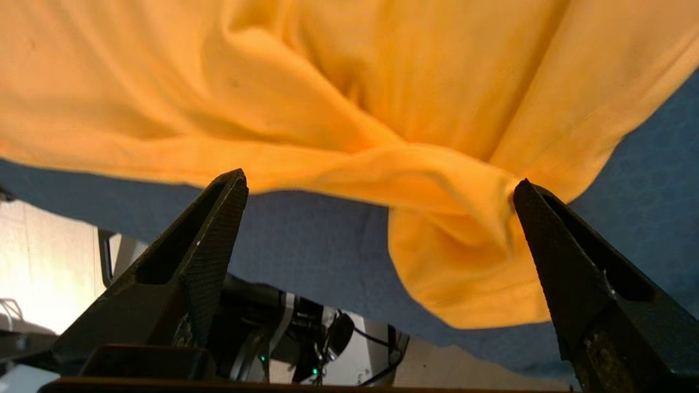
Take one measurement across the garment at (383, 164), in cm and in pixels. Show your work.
Physical size ~ 27.2 cm
Edges: (25, 164), (603, 164)
Size in the image = 603 - 25 = 578 px
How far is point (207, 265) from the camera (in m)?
0.087
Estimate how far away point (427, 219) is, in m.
0.154
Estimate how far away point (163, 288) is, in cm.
7.3
